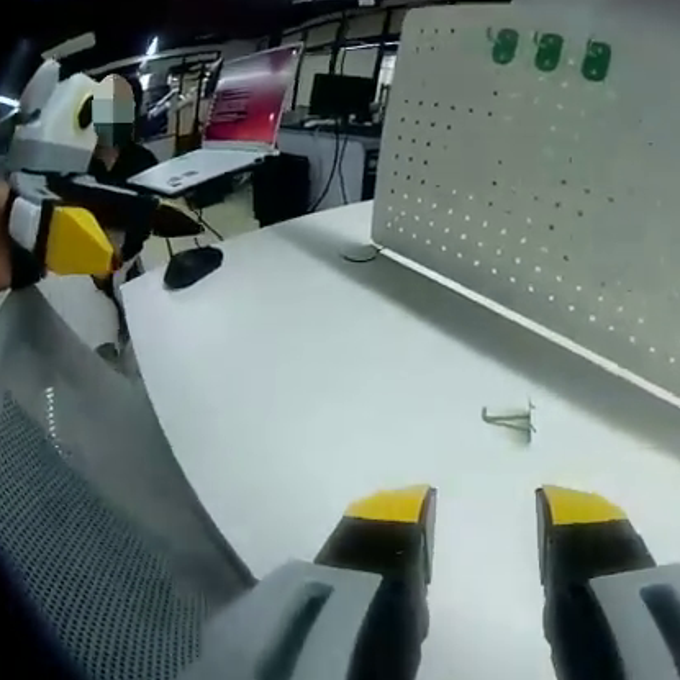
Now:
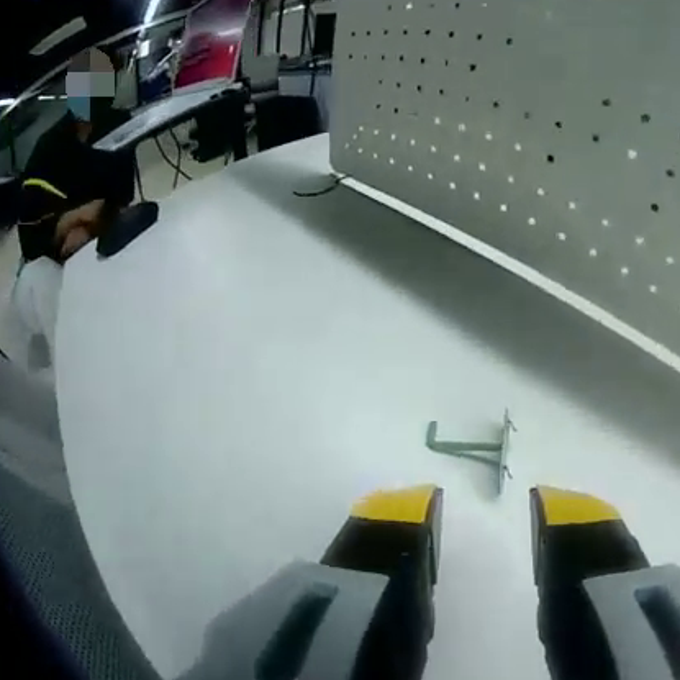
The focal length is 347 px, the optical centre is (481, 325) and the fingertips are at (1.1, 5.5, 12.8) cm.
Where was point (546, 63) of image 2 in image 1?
[548, 181]
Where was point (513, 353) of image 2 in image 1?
[529, 374]
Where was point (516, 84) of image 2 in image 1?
[523, 198]
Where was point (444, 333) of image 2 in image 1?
[481, 359]
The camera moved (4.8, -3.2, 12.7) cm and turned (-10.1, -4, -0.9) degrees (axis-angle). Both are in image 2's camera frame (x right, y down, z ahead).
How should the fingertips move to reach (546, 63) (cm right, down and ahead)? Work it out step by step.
Same point in image 1: (548, 181)
Lens distortion: too large to triangulate
Estimated depth: about 17.3 cm
Right of the camera: about 4.2 cm
Down from the camera: about -16.9 cm
From the fingertips = (right, down, depth) - fingertips = (4.2, -16.9, 17.3) - (1.1, 5.5, 12.8) = (3.1, -22.4, 4.5) cm
Between the fingers? no
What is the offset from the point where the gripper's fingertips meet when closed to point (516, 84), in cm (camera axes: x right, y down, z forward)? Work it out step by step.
Same point in image 1: (523, 198)
Lens distortion: large, but it has little effect on this depth
Without the rotation = (523, 198) rotated by (10.1, 4, 0.9) degrees = (555, 122)
Parallax in x = 555 - 516 = 39 px
Pixels from centre = 555 - 481 = 74 px
Depth = (focal length * move right - pixels from centre * move ahead) / parallax = (347 * 4.8 - 74 * 12.7) / 39 = (1665.6 - 939.8) / 39 = 725.8 / 39 = 18.6 cm
Right of the camera: about 2.3 cm
Down from the camera: about -15.8 cm
From the fingertips = (right, down, depth) - fingertips = (2.3, -15.8, 18.6) - (1.1, 5.5, 12.8) = (1.2, -21.3, 5.8) cm
Between the fingers? no
